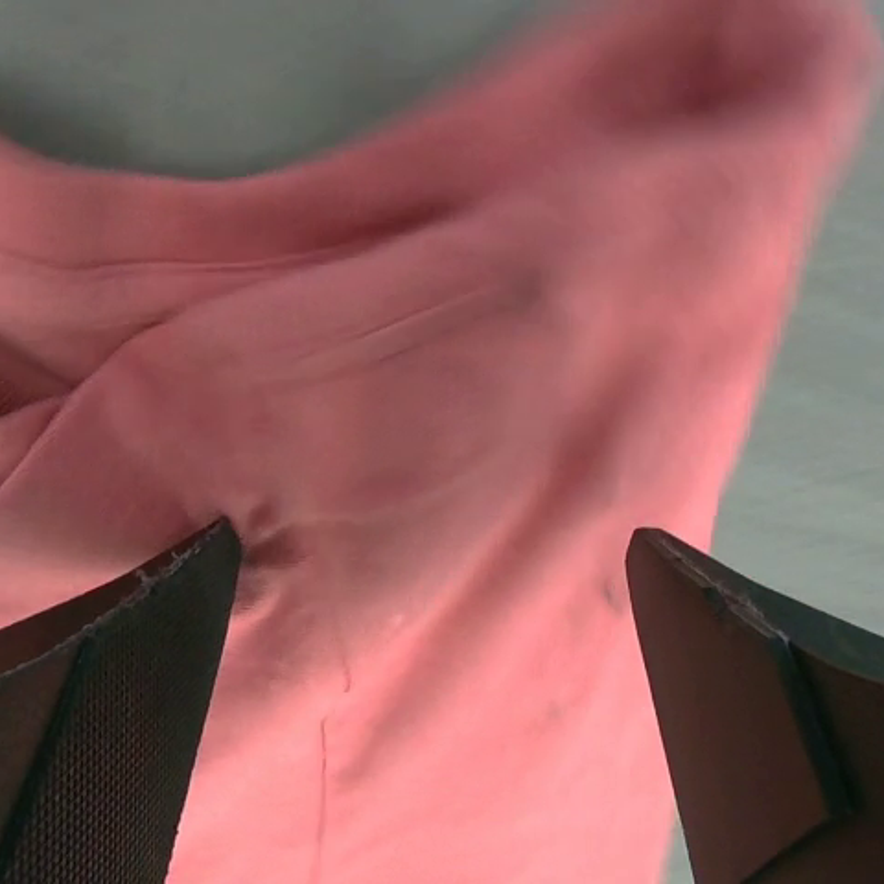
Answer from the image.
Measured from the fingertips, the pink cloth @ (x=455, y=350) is 4 cm away.
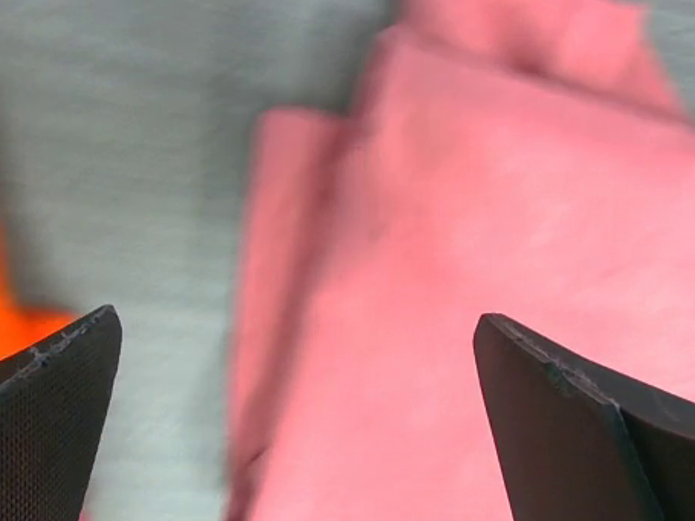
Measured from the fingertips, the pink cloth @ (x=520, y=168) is 11 cm away.
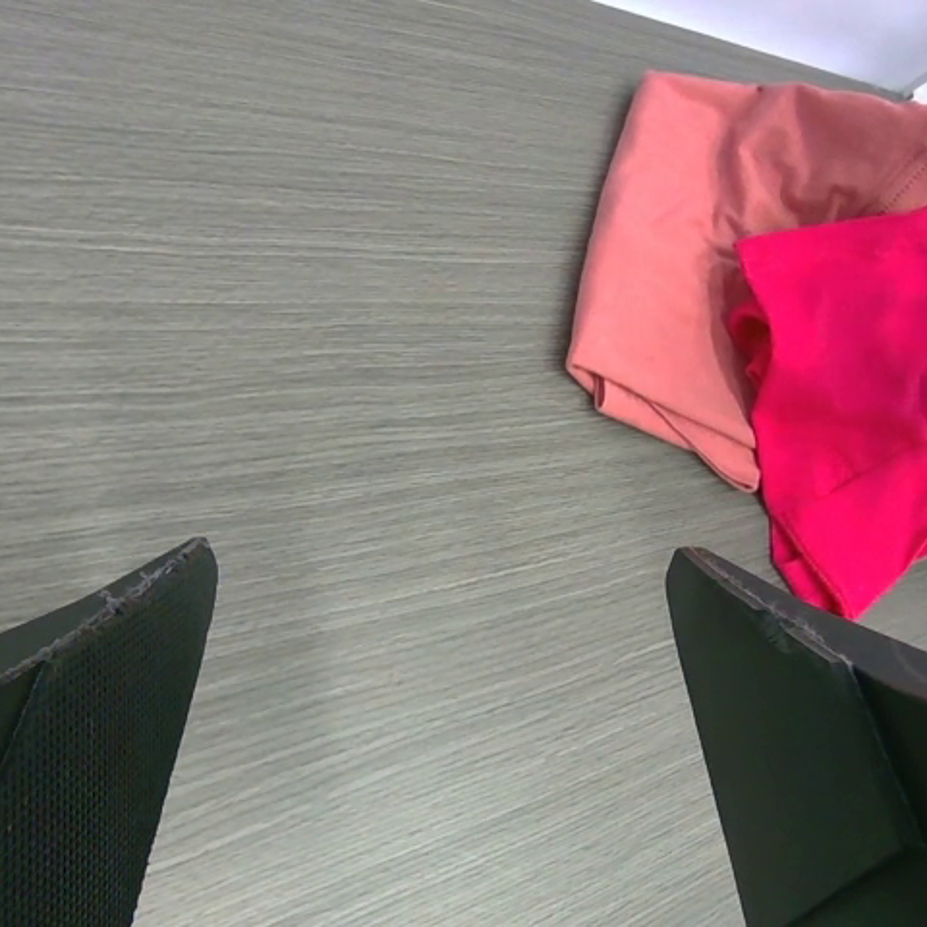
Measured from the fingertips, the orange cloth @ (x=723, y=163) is 42 cm away.
